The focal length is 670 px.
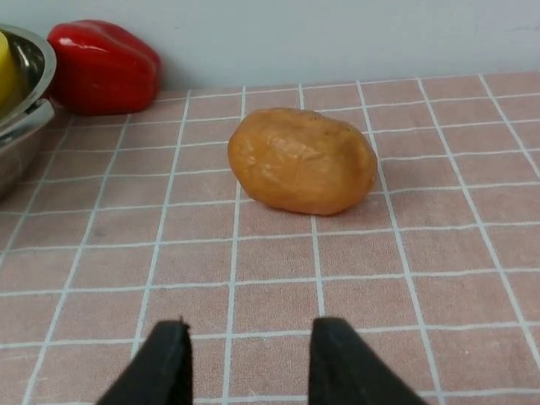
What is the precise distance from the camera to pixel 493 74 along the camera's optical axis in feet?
1.857

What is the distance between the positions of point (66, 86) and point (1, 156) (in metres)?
0.143

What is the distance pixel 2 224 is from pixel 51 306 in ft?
0.325

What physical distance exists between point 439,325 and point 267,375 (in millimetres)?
89

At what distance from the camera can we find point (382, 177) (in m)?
0.455

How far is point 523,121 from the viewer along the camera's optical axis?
500 mm

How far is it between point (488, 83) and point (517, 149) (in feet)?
0.339

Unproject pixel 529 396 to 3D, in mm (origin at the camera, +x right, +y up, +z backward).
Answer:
(112, -84, -304)

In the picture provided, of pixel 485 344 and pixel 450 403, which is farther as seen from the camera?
pixel 485 344

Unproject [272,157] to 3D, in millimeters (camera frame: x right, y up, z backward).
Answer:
(2, 27, -403)

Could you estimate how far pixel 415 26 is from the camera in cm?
56.7

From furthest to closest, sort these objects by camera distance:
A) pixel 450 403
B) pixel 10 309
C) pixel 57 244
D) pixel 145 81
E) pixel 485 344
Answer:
pixel 145 81
pixel 57 244
pixel 10 309
pixel 485 344
pixel 450 403

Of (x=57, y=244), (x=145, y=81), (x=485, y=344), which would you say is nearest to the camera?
(x=485, y=344)

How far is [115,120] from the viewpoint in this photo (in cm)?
56.0

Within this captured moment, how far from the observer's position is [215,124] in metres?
0.541

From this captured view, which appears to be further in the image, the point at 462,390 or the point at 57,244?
the point at 57,244

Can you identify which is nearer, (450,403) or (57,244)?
(450,403)

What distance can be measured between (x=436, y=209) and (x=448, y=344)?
111mm

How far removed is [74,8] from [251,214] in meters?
0.263

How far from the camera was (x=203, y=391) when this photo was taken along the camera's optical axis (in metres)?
0.319

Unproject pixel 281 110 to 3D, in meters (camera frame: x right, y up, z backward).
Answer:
(0.007, 0.058, -0.428)

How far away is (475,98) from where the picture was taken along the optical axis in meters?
0.534

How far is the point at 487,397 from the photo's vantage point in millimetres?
306
